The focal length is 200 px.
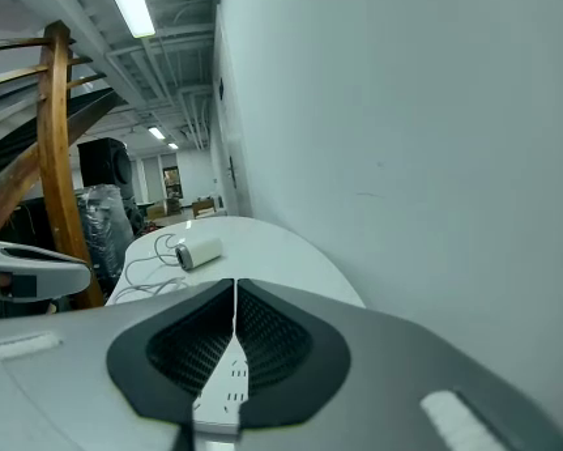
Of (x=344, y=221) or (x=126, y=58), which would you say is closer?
(x=344, y=221)

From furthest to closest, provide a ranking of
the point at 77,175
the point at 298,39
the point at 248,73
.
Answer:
the point at 77,175 > the point at 248,73 > the point at 298,39

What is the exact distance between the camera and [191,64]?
1596 millimetres

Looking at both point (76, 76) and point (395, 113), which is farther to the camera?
point (76, 76)

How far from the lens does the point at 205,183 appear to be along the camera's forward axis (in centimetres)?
364.5

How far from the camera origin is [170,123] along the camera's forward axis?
2.883 meters

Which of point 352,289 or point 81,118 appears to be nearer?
point 352,289

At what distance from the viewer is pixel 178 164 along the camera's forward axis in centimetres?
336.0

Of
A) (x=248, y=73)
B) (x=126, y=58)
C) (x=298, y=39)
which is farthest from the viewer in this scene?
(x=126, y=58)

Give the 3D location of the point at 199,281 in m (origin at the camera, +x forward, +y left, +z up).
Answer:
(0.428, 0.181, -0.134)

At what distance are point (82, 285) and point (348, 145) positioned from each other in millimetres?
410

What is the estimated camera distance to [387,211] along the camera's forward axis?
0.295 metres

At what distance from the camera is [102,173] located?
1696 millimetres

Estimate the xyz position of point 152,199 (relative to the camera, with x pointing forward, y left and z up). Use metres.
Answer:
(3.385, 2.550, 0.448)

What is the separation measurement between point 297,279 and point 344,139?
284 mm

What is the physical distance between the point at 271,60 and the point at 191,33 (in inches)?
58.18

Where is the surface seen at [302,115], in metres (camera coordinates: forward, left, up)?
(0.433, -0.059, 0.258)

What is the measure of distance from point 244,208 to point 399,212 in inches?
53.68

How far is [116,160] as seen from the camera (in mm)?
1820

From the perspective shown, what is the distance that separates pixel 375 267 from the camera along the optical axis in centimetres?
34.7

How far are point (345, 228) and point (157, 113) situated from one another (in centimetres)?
354.0

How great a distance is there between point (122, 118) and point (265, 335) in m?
4.069

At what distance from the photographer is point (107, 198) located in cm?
128.1
